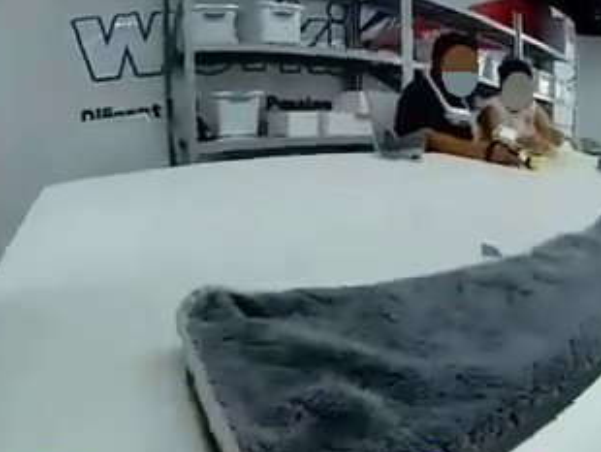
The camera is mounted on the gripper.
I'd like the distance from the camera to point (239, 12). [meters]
Approximately 2.220 meters.
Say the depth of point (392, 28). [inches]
Approximately 120.9 inches.
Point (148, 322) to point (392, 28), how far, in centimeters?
Approximately 339.8 centimeters.
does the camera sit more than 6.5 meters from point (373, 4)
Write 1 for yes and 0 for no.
0
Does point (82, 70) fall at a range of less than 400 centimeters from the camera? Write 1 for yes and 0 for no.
1
